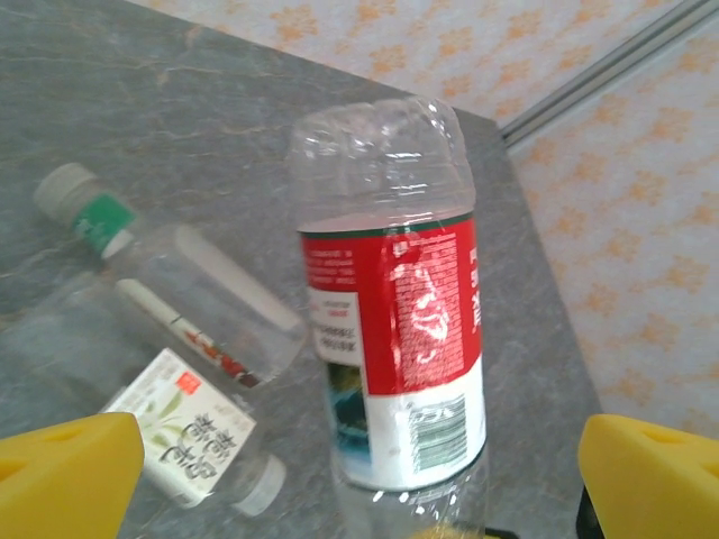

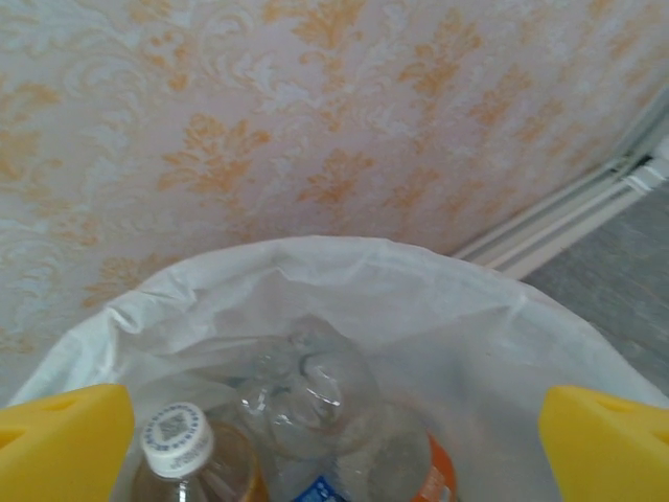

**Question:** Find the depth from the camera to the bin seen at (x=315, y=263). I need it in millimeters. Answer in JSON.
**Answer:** {"estimate_mm": 177}

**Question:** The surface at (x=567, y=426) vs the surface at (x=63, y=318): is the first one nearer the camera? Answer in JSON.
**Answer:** {"estimate": true}

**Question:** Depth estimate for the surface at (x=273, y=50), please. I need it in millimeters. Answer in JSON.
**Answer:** {"estimate_mm": 173}

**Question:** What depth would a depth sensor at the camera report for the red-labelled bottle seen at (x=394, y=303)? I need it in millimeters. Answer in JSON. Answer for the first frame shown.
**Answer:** {"estimate_mm": 135}

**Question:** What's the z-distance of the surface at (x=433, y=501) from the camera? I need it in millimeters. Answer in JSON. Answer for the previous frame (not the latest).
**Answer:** {"estimate_mm": 153}

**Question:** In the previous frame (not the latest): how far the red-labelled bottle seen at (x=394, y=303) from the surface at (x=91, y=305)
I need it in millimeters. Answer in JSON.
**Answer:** {"estimate_mm": 266}

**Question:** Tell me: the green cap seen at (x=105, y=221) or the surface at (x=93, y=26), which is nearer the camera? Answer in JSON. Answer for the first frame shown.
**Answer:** {"estimate": "green cap seen at (x=105, y=221)"}

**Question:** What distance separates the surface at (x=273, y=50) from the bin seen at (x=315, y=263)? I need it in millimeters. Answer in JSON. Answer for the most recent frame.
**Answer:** {"estimate_mm": 91}

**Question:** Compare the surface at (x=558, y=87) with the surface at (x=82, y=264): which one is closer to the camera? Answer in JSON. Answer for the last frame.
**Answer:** {"estimate": "surface at (x=82, y=264)"}

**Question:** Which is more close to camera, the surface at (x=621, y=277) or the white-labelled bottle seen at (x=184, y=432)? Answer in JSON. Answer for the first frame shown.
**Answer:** {"estimate": "white-labelled bottle seen at (x=184, y=432)"}

